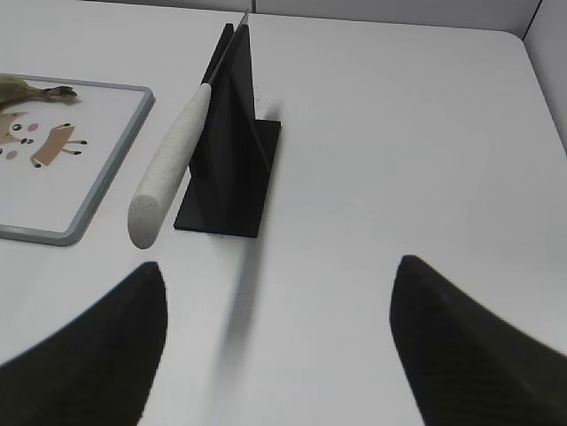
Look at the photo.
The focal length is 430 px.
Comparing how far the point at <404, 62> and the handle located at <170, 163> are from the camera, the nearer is the handle located at <170, 163>.
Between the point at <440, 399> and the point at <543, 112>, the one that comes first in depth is the point at <440, 399>.
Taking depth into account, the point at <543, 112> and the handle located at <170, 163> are 0.45 m apart.
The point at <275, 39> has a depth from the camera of 0.60 m.
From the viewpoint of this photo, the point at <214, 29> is 0.62 m away.
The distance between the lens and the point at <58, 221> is 0.40 m.
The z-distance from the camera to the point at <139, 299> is 0.10 m.
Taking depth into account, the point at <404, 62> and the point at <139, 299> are 0.54 m apart.
